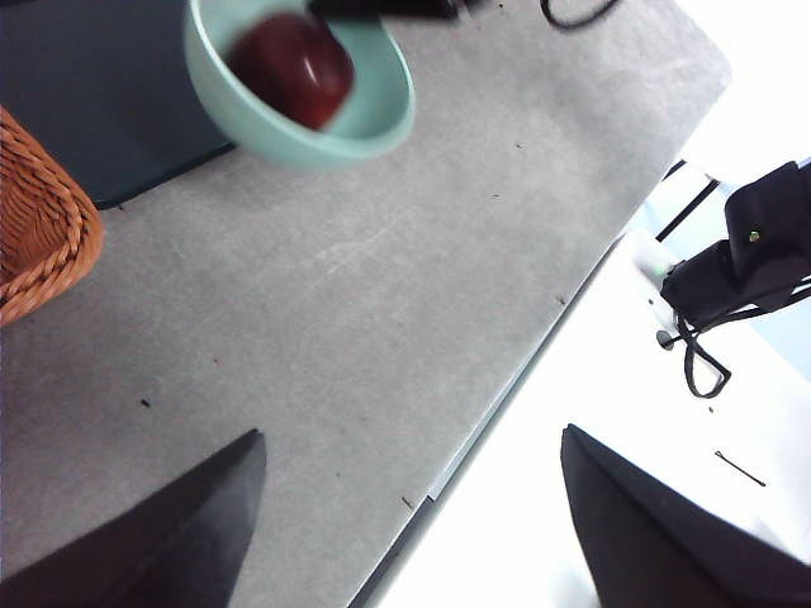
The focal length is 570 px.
Would rotating the camera to the right push the basket at (x=52, y=231) further from the centre of view?
Answer: yes
Right or left: which direction should I push the basket at (x=52, y=231) to widen its gap from the photo's centre line?
Answer: left
